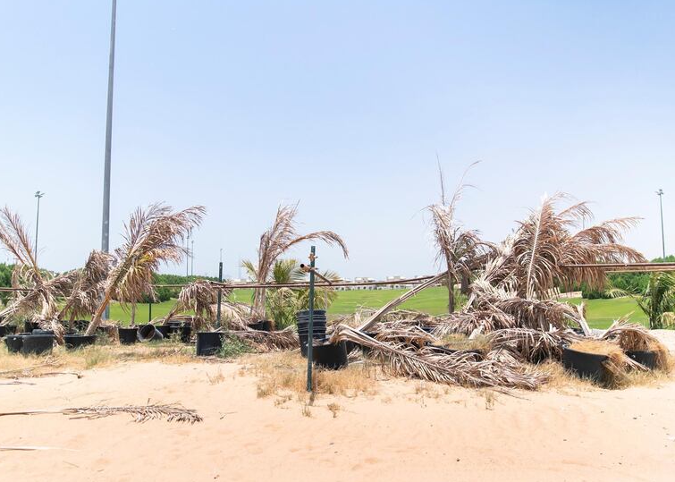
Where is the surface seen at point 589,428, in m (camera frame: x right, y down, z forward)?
(2.41, 1.80, 4.71)

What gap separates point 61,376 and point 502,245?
8.07 metres

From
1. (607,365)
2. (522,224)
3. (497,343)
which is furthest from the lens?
(522,224)

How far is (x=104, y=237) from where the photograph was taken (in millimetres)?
15658

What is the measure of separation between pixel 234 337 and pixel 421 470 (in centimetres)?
659

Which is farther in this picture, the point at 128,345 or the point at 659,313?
the point at 659,313

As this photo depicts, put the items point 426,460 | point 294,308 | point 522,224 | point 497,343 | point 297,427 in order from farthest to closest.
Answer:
point 294,308 → point 522,224 → point 497,343 → point 297,427 → point 426,460

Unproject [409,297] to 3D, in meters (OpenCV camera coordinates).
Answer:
(1.29, 1.02, 8.90)

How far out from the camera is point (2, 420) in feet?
16.1

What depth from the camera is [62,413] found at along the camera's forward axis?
515 centimetres

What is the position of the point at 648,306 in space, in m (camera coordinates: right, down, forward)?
(9.95, 2.09, 15.78)

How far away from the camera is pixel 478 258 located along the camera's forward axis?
32.2 feet

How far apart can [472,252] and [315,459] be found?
668cm

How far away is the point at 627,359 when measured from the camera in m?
6.71

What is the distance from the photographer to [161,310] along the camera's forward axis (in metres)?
30.6

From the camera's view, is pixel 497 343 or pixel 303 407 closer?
pixel 303 407

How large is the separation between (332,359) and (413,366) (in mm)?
1201

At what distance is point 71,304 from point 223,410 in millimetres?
7727

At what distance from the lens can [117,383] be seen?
676cm

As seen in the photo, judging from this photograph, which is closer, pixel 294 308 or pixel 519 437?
pixel 519 437

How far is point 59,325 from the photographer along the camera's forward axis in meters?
10.7

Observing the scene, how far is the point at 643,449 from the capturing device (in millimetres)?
4200

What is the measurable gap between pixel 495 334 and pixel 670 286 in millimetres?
10762
